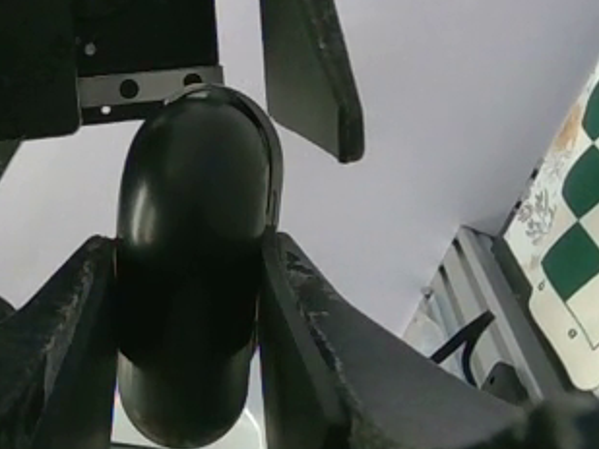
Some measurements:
(1) From the camera, how far is point (433,314), in mm? Tell me briefly.
Solution: Depth: 789 mm.
(2) Hey, which is nearer the camera, point (565,233) or point (179,310)? Tell me briefly.
Solution: Point (179,310), by the look of it.
(3) Check whether the distance from the camera to point (363,374) is below 60 mm.
Solution: Nope
(4) Estimate, in the real 3D scene, the distance from point (179,310) to point (565,233). I need it in mm. Tell me briefly.
Solution: Best guess: 463 mm.
(5) how much further back is point (68,45) compared to point (105,295)
I need it in mm. Tell me briefly.
Solution: Roughly 116 mm farther from the camera.
(6) Camera-to-point (163,314) range, in mm? Tell me briefly.
Solution: Its depth is about 130 mm.
(7) Judging from the image, how far is point (363,374) from point (105,295), in mm? Tell me briefly.
Solution: 46 mm or so.
